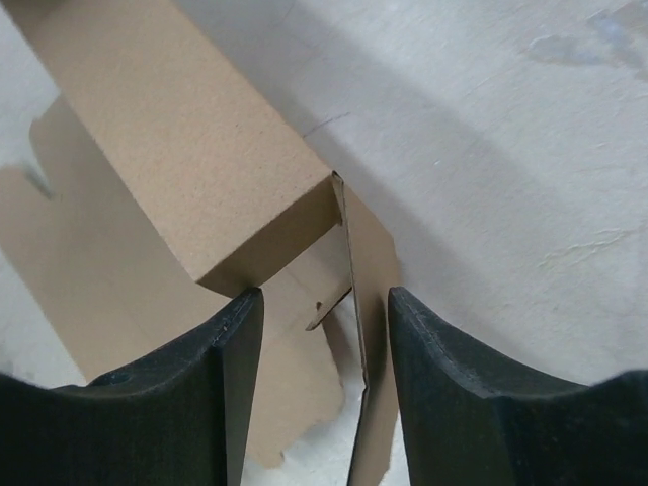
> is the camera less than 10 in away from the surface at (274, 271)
yes
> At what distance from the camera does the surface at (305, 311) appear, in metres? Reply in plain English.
The distance between the lens and the surface at (305, 311) is 0.239 m.
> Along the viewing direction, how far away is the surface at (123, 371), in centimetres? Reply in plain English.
The estimated depth of the surface at (123, 371) from the camera is 8.0 cm.
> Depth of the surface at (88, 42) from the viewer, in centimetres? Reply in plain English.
The surface at (88, 42) has a depth from the camera of 15.6 cm.
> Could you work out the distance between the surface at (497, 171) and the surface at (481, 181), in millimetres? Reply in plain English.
In the real scene, the surface at (497, 171) and the surface at (481, 181) are separated by 9 mm, point to point.
